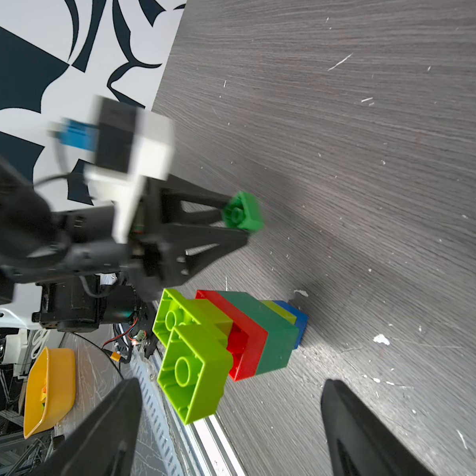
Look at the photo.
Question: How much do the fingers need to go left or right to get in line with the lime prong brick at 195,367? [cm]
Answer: left: 2.3 cm

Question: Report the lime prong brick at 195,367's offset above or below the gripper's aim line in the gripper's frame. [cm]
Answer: down: 3.3 cm

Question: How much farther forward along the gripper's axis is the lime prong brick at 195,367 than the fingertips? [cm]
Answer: roughly 3.7 cm

